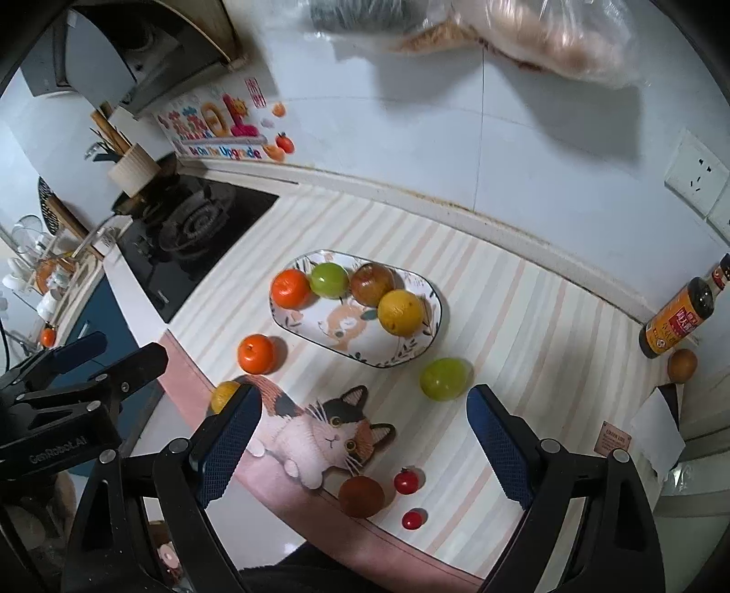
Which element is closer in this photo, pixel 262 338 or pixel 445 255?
pixel 262 338

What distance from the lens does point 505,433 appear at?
0.08 meters

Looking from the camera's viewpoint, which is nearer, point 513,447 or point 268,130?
point 513,447

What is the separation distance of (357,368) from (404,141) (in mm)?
366

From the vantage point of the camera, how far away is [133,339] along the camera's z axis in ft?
3.38

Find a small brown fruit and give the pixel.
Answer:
(682,365)

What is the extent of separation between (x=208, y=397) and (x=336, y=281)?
29.3cm

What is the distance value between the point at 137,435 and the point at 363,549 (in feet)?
5.60

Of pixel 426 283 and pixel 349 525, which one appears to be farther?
pixel 426 283

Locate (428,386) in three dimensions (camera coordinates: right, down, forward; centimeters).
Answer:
(7.9, 9.2, 32.9)

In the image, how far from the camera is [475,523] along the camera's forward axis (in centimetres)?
26.1

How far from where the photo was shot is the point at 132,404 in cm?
110.9

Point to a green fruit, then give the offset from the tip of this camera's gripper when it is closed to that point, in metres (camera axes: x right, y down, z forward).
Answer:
[444,378], offset (0.096, 0.046, 0.194)

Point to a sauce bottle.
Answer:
(680, 314)

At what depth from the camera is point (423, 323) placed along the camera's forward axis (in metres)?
0.40

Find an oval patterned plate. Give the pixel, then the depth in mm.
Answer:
(297,326), 429 mm

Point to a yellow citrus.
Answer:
[224, 394]

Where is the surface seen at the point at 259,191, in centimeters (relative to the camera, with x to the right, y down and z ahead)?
(-27.3, -31.2, 66.1)

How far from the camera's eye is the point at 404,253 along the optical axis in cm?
47.9

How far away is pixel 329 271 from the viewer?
1.372 ft

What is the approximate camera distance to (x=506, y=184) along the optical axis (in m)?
0.35

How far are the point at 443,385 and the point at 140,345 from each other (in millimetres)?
640
